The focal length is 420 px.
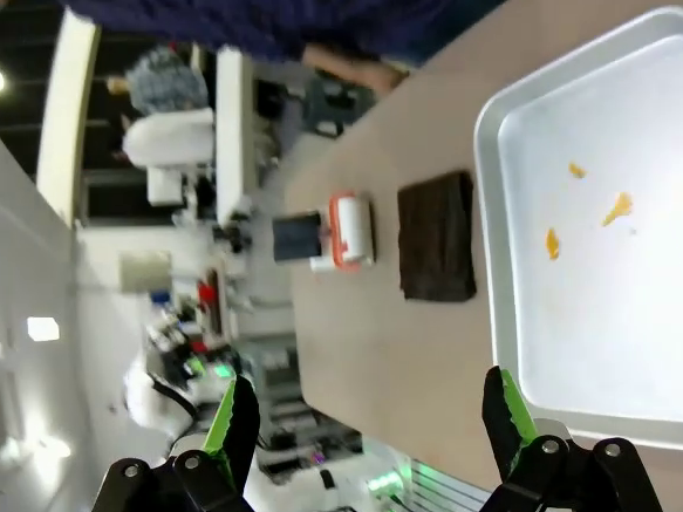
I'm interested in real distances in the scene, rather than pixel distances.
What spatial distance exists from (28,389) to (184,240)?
10.334 ft

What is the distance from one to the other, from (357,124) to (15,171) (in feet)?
12.065

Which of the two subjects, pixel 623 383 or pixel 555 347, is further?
pixel 555 347

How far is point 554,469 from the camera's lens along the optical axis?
0.077m

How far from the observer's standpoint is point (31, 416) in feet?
9.035

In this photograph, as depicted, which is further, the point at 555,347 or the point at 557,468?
the point at 555,347

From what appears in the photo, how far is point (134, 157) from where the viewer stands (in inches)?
129.43

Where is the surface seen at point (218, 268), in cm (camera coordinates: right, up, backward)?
(-65.6, -6.9, -223.0)

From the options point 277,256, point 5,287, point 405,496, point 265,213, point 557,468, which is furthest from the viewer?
point 265,213

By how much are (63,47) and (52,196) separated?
2.096 metres

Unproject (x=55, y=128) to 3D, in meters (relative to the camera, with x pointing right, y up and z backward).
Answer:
(-3.752, 1.662, -4.570)

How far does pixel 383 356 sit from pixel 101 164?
5703 millimetres

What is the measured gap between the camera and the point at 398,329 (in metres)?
0.680

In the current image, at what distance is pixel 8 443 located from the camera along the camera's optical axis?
2188 mm

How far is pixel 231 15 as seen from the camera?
52.7 centimetres

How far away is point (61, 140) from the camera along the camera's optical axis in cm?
462.6

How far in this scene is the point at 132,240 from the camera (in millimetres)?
5385

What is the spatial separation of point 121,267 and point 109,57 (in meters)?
2.966

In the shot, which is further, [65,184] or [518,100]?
[65,184]

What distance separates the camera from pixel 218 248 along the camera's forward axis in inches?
211.74

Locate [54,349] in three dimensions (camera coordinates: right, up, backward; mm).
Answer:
(-3035, -985, -3749)

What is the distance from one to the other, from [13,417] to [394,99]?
344.1 cm

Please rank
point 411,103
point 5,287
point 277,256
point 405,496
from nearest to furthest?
point 411,103 < point 277,256 < point 405,496 < point 5,287
